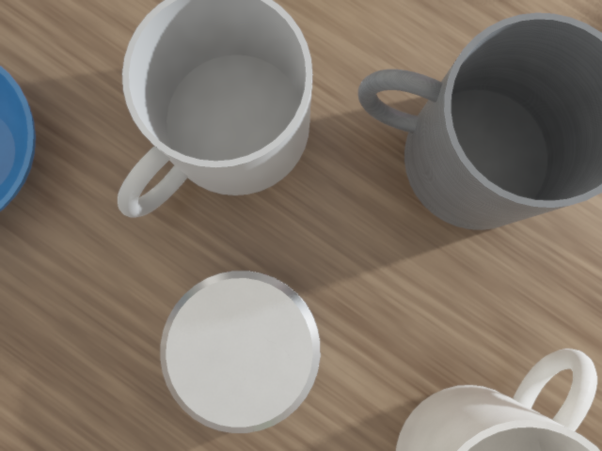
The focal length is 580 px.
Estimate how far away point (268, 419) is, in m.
0.30
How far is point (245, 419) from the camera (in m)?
0.30
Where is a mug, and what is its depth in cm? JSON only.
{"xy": [215, 98], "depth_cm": 35.0}
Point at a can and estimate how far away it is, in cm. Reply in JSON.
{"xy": [240, 351], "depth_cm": 30.4}
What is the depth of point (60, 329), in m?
0.34
